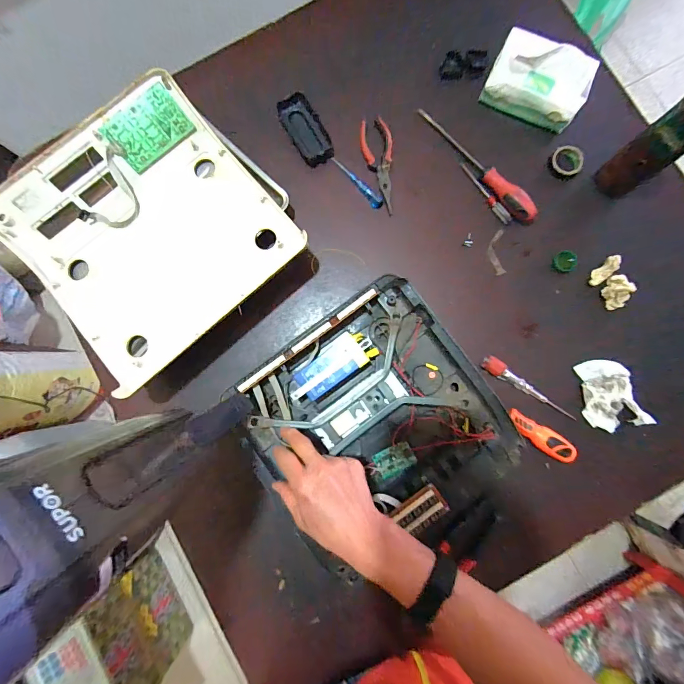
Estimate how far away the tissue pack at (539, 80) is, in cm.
55.2
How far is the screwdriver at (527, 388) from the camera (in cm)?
53.9
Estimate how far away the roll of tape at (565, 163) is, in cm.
57.2
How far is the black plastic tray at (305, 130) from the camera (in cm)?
58.8
